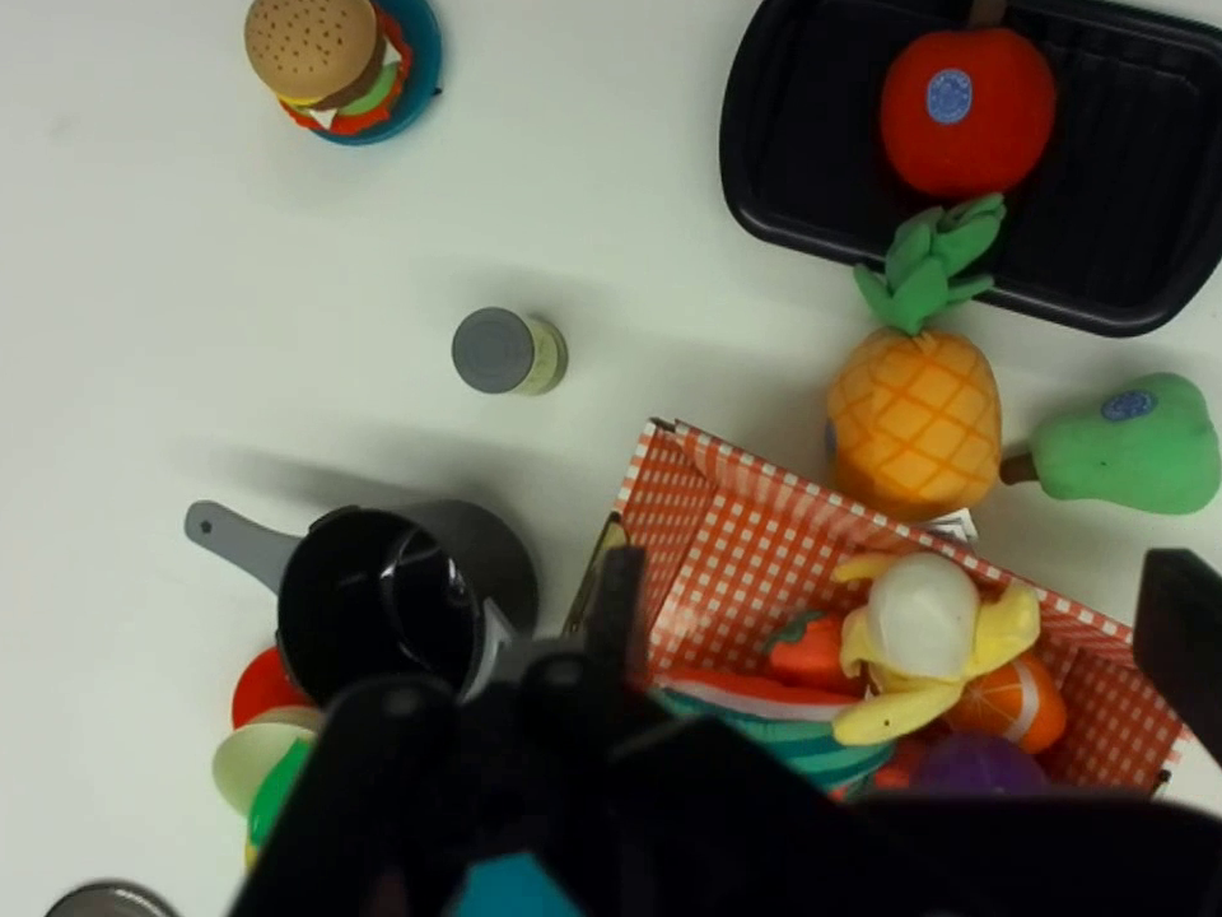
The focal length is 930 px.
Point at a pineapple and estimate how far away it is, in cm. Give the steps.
Pixel: (912, 390)
Endpoints: (849, 356), (986, 359)
Size in the image = √((986 − 849)² + (359 − 356)²) = 137 px
Actual size ≈ 6.3 cm
Depth = focal length × actual size / size in the image = 930 × 6.3 / 137 = 42.8 cm
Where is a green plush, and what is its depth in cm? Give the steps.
Pixel: (1127, 454)
Endpoints: (1107, 500), (1124, 386)
Size in the image = √((1124 − 1107)² + (500 − 386)²) = 115 px
Actual size ≈ 5.5 cm
Depth = focal length × actual size / size in the image = 930 × 5.5 / 115 = 44.5 cm
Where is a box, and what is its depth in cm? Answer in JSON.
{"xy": [747, 533], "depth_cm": 50.3}
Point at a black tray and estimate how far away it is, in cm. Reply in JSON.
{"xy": [1132, 199], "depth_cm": 46.7}
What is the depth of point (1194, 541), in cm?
48.1
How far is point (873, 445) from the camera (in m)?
0.425
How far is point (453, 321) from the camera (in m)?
0.529
